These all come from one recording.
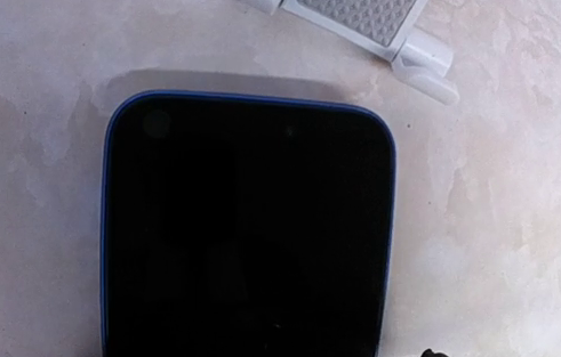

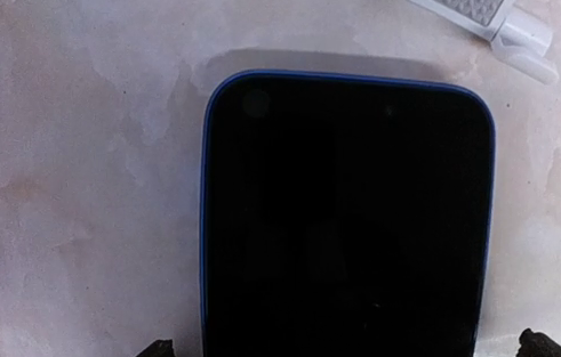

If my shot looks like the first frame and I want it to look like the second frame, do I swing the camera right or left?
Left

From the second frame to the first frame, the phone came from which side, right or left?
Right

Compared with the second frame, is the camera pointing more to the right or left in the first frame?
Right

